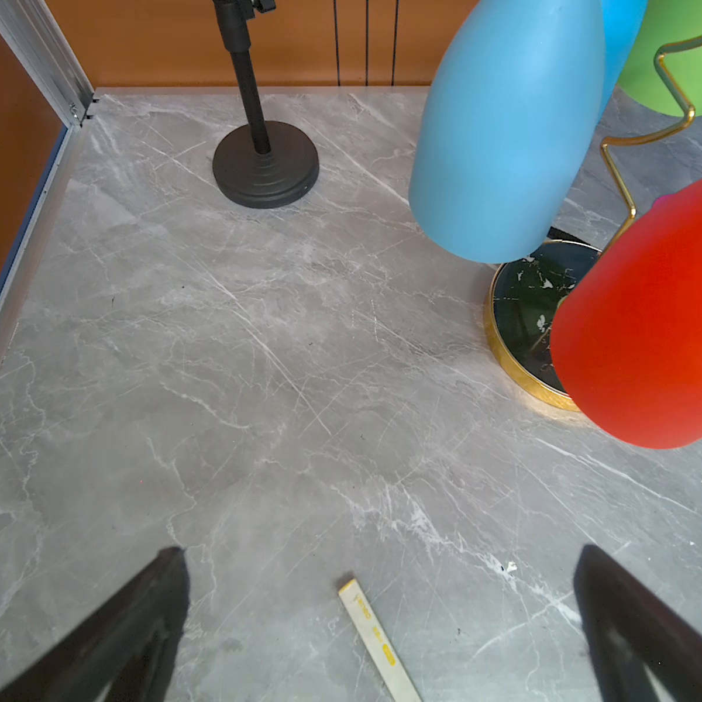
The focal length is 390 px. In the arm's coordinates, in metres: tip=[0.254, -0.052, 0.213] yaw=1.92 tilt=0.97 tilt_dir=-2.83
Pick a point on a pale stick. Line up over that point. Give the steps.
Pale stick: pixel (377, 638)
Going straight down, the gripper lands at: (369, 572)
Offset right in the picture ≈ 0.004 m
Offset up in the picture ≈ -0.035 m
Picture right, in the arm's axes = (cos(yaw), sin(yaw)) = (cos(1.92), sin(1.92)) = (-0.342, 0.940)
Picture up, in the arm's axes = (-sin(yaw), cos(yaw)) = (-0.940, -0.342)
Move = offset right × picture right + offset up × picture up = 0.004 × (-0.342, 0.940) + (-0.035) × (-0.940, -0.342) = (0.032, 0.016) m
Goal = tip + move = (0.254, -0.052) + (0.032, 0.016) = (0.286, -0.036) m
Length of the move = √(0.032² + 0.016²) = 0.036 m
Lined up already (within 0.02 m)? 0.036 ≥ 0.02, so no
